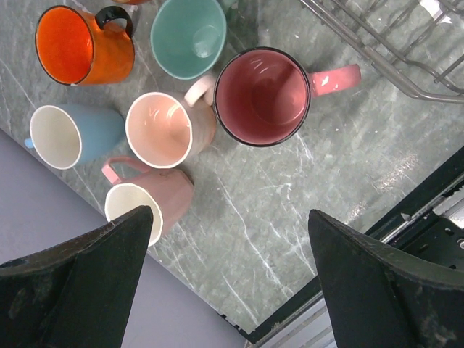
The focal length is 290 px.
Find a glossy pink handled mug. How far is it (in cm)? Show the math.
Position in the image: (164, 190)
Opposite edges: (102, 169), (180, 218)
Apparent size = sqrt((180 - 102)**2 + (218 - 169)**2) = 92 px
Real size ~ 11.4 cm
Distance from the camera = focal length * real size / apparent size = 290 * 11.4 / 92 = 35.9 cm
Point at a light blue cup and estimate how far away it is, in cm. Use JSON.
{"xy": [92, 132], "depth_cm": 36.2}
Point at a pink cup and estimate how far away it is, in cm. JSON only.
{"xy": [264, 90], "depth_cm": 35.4}
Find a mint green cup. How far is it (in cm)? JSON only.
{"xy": [189, 29], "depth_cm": 35.1}
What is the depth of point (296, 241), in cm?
40.9
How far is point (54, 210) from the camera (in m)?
0.50
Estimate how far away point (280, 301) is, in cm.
44.8
